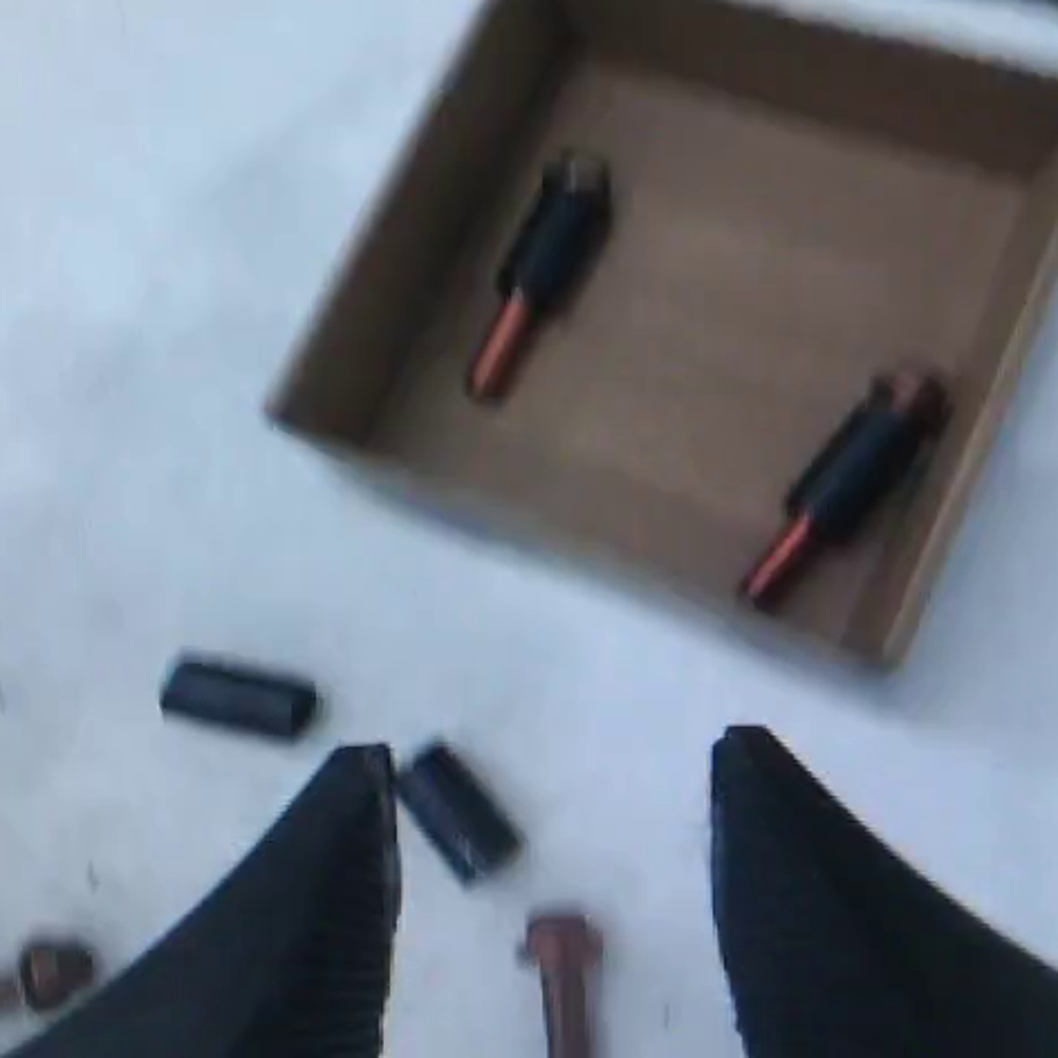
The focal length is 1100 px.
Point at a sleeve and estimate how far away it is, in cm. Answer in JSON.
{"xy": [458, 812], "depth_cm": 23.8}
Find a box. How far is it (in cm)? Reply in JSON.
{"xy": [400, 231], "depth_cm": 25.5}
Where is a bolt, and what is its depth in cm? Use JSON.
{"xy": [568, 969], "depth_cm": 23.6}
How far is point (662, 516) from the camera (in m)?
0.26
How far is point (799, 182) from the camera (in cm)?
27.0
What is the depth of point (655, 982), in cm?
24.3
